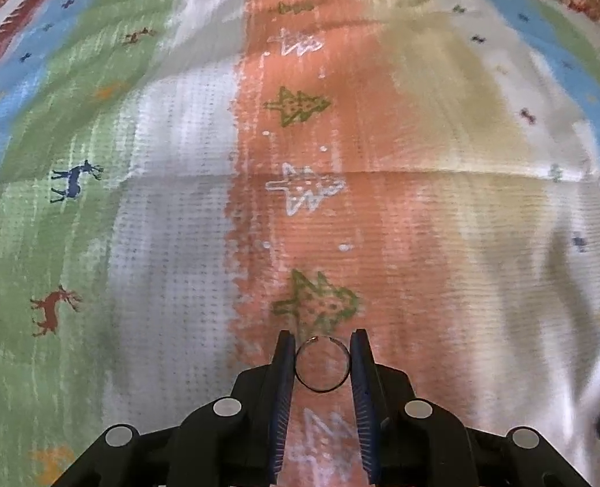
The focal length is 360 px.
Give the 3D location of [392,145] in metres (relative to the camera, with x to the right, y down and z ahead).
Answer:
(0.057, -0.062, 0.212)

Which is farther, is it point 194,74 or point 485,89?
point 485,89

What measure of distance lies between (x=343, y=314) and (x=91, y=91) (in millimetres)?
238

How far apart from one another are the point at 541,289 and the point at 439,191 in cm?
8.9

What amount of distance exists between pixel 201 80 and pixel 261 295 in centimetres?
15.7

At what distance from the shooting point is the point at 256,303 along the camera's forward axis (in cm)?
16.5

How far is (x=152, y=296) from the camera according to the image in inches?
6.31

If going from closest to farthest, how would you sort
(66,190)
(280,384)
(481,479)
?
1. (481,479)
2. (280,384)
3. (66,190)

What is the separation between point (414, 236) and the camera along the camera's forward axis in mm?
186

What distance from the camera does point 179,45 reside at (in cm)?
24.3

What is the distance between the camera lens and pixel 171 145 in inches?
7.84

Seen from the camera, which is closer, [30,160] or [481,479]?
[481,479]

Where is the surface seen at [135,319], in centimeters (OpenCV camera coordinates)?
(-7.9, 3.6, 15.5)

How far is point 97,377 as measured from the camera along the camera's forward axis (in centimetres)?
14.0

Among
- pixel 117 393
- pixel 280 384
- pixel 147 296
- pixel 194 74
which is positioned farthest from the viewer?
pixel 194 74

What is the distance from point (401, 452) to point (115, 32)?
0.358 meters

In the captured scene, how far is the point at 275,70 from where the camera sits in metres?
0.232

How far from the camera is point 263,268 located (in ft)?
0.566

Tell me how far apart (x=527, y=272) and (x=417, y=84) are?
15.8 centimetres

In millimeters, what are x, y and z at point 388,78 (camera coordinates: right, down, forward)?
(64, -125, 240)

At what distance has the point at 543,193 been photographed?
0.206 meters

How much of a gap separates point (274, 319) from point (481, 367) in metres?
0.108
